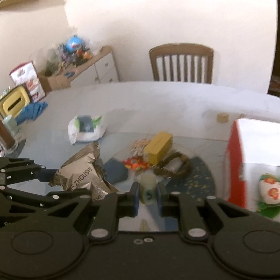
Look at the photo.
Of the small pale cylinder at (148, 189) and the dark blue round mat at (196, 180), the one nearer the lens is the small pale cylinder.
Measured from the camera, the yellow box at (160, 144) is 330 millimetres away.
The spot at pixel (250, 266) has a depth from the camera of 29 millimetres.
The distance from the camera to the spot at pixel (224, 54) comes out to 987 millimetres.
